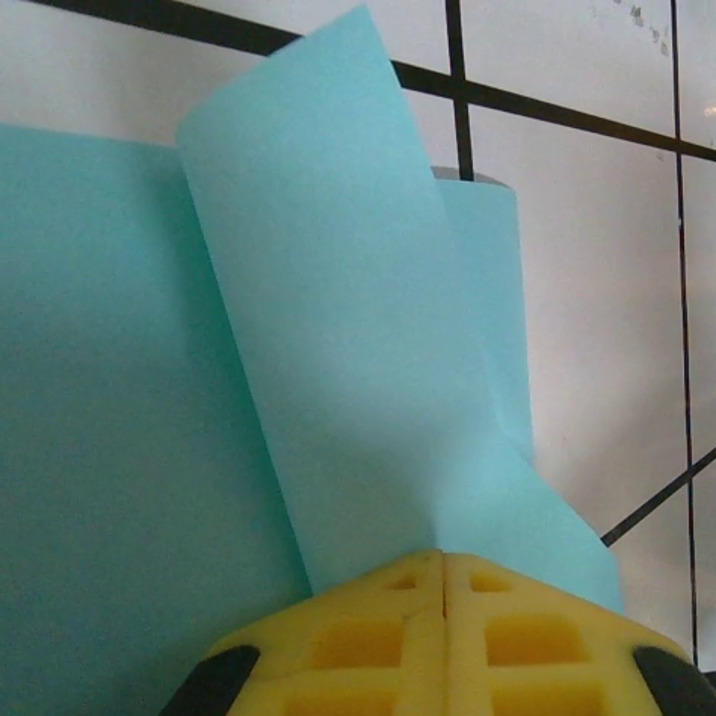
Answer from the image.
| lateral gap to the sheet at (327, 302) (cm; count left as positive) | 1.4 |
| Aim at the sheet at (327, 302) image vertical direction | up |
